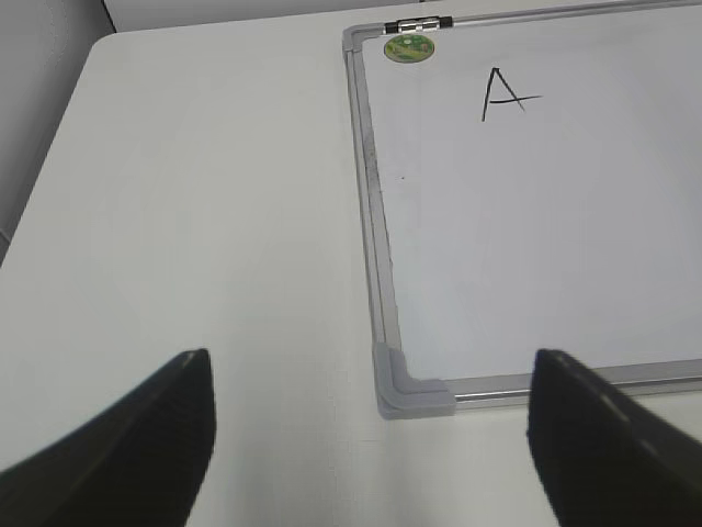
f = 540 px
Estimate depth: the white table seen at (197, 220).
457 millimetres

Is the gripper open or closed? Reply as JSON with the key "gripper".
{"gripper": "open"}

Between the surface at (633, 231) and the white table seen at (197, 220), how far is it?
349 millimetres

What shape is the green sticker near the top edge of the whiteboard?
Oval

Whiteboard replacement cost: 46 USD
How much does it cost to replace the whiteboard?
46 USD

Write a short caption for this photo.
Robot gripper above a whiteboard on a white table

